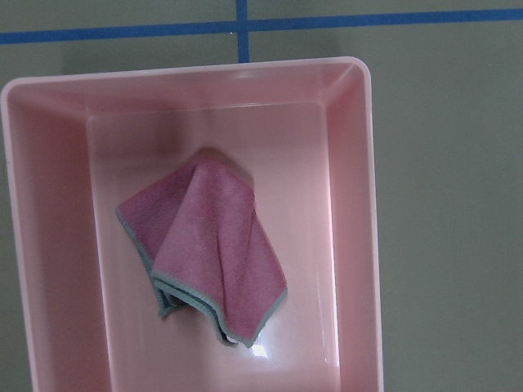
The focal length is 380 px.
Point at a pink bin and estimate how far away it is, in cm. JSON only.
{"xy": [352, 203], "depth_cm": 29.8}
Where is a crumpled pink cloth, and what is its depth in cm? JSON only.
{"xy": [208, 252], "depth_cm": 30.8}
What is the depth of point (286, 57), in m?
0.348
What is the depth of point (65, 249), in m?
0.308
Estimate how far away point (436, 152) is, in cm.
35.7
